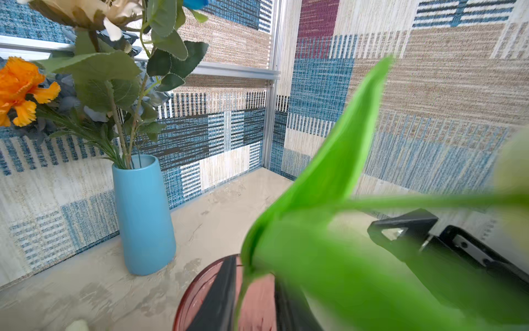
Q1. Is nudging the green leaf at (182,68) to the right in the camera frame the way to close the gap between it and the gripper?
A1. Yes

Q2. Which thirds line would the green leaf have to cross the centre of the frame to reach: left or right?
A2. Right

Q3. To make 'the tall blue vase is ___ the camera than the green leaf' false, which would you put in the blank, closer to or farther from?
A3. Closer to

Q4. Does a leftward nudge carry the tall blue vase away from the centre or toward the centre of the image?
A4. Away from the centre

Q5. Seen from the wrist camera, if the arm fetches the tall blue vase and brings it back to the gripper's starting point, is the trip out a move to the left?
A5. Yes

